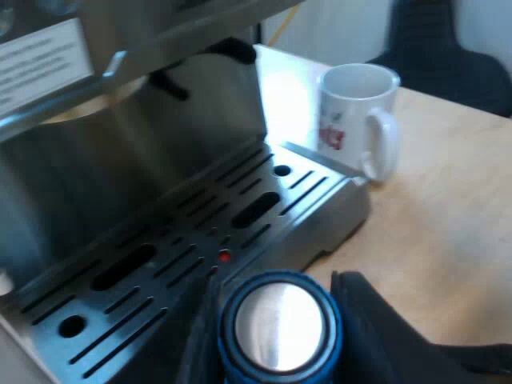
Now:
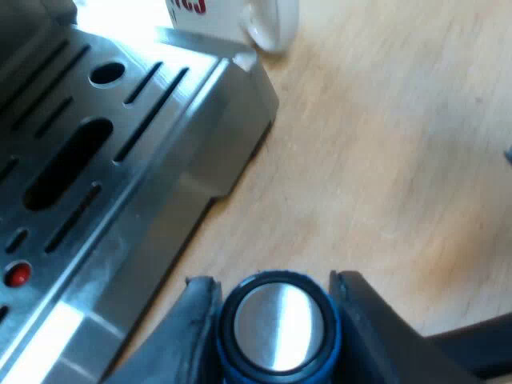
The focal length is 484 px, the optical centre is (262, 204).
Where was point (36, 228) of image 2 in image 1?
[235, 236]
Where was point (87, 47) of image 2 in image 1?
[272, 154]
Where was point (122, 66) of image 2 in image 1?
[290, 168]
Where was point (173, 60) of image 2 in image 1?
[319, 171]
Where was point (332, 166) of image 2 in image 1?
[396, 255]
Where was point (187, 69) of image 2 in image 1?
[326, 178]
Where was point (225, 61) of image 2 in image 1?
[347, 178]
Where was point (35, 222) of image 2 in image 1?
[235, 234]
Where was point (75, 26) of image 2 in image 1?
[266, 142]
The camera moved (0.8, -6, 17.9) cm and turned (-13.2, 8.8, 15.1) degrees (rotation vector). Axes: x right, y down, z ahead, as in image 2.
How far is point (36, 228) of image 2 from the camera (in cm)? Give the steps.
Match in image 1: (235, 236)
Lens distortion: small
With the camera's turn undone = (235, 236) rotated by (13.2, -8.8, -15.1) degrees = (154, 141)
Shift in x = 154 - 36 = 118 px
Pixels from centre = 154 - 262 = -108 px
Depth = (focal length * move right - pixels from centre * move ahead) / shift = (484 * 0.8 - (-108) * 17.9) / 118 = (387.2 - (-1933.2)) / 118 = 2320.4 / 118 = 19.7 cm
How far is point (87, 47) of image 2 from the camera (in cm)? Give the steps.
Match in image 1: (272, 154)
Lens distortion: small
With the camera's turn undone = (272, 154) rotated by (13.2, -8.8, -15.1) degrees = (167, 46)
Shift in x = 167 - 87 = 80 px
Pixels from centre = 167 - 262 = -95 px
Depth = (focal length * move right - pixels from centre * move ahead) / shift = (484 * 0.8 - (-95) * 17.9) / 80 = (387.2 - (-1700.5)) / 80 = 2087.7 / 80 = 26.1 cm
